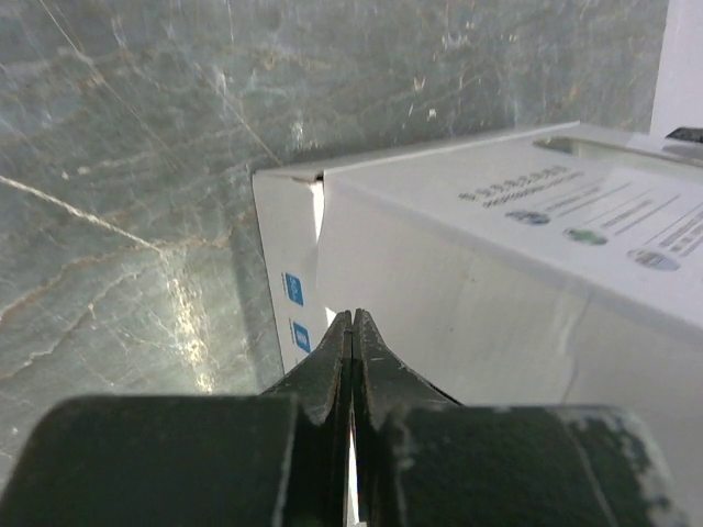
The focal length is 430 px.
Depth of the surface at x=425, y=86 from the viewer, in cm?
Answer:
Looks like 30.4 cm.
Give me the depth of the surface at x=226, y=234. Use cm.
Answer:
Close to 22.9 cm.
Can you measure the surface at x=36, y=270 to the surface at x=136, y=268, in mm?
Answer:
About 39 mm apart.
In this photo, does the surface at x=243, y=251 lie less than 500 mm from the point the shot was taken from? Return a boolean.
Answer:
True
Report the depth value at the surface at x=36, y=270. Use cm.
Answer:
17.7 cm.
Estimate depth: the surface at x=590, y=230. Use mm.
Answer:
Around 138 mm.
